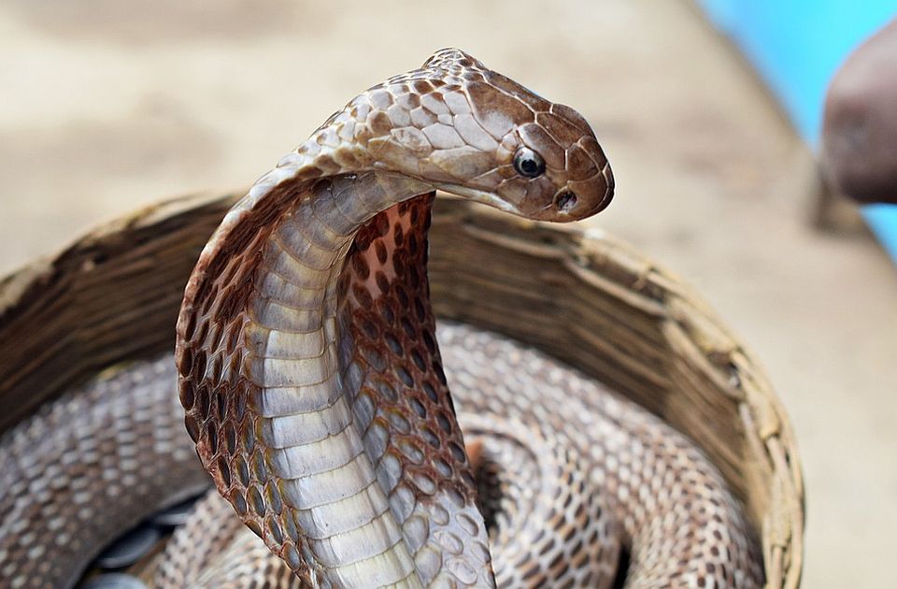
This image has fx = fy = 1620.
Tell me how far into the scene the metal coin at pixel (129, 548) sits, measured from the camera. I need it in inches.
20.8 inches.

Give an estimate of the overall length of the metal coin at pixel (129, 548). I need it in inches.
0.9 inches.

